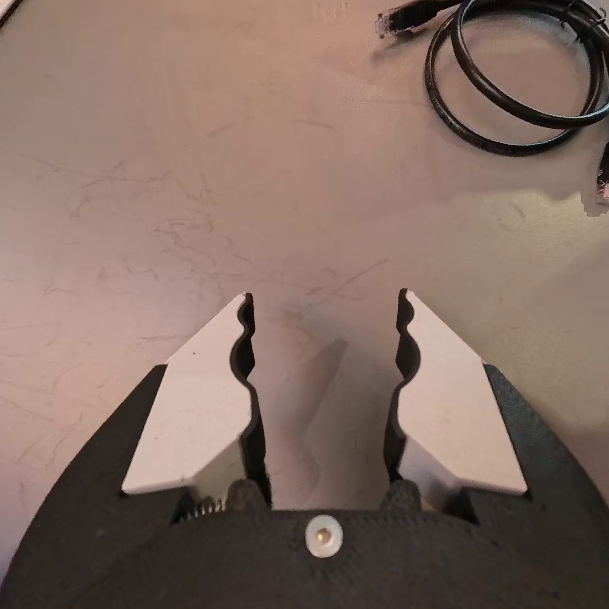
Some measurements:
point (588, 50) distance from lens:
0.197 metres
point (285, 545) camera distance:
0.046 metres
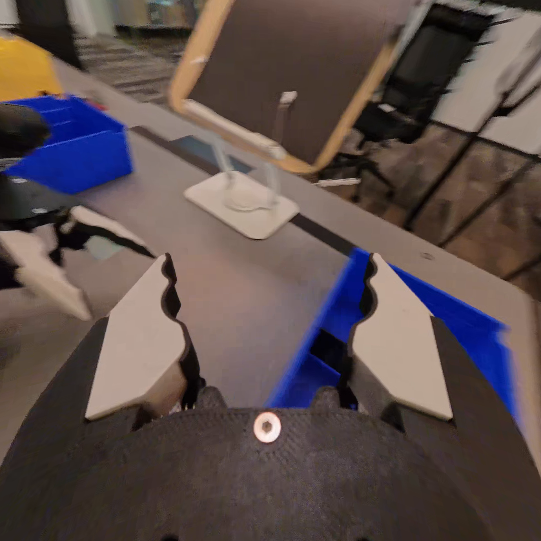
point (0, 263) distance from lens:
0.188 metres
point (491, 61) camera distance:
2.774 metres
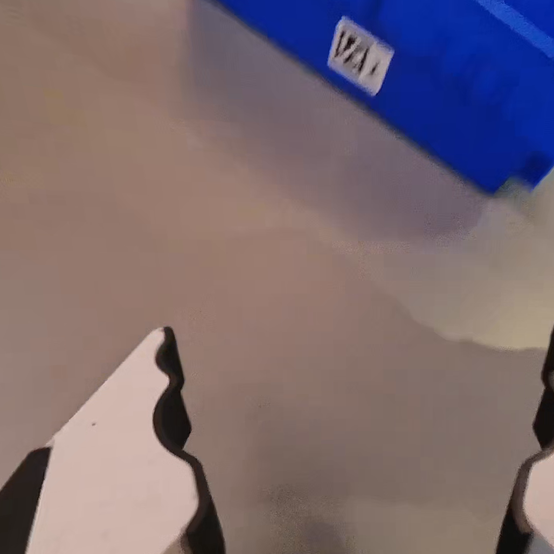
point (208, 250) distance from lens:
0.254 metres
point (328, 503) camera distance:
0.188 metres
